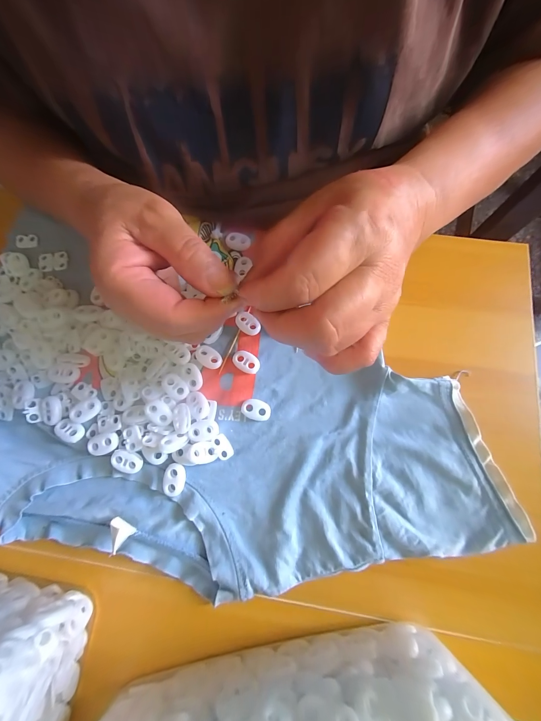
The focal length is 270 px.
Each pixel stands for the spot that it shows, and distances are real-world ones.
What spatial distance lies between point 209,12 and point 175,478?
0.269 m

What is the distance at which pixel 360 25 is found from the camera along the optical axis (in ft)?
0.447

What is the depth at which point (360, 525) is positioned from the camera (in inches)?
7.30

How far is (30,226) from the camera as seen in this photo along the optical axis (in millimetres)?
248

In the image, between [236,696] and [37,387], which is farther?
[37,387]

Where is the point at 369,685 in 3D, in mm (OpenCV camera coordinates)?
(48, 158, 132)

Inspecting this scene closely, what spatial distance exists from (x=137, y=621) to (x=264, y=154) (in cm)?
33.3

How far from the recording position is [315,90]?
0.158m

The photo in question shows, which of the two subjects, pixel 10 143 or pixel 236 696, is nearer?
pixel 236 696

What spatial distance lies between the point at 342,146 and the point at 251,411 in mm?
196

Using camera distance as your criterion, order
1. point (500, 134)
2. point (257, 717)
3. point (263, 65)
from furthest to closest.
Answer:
point (500, 134) > point (263, 65) > point (257, 717)

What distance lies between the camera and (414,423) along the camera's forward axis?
0.204m

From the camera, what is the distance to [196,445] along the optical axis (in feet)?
0.643

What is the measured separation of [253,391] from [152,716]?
0.184m

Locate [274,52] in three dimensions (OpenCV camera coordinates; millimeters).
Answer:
(2, -166, 147)

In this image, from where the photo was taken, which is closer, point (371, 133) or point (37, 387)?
point (371, 133)

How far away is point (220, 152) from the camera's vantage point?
186 millimetres

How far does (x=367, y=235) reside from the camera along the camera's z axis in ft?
0.377

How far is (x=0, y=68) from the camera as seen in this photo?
0.546 feet

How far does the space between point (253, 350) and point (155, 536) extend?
15.0 cm

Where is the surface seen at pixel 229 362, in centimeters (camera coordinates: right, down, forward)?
(-3.3, 0.2, 21.9)

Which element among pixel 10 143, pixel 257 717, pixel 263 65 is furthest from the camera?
pixel 10 143

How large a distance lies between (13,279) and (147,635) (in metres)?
0.300
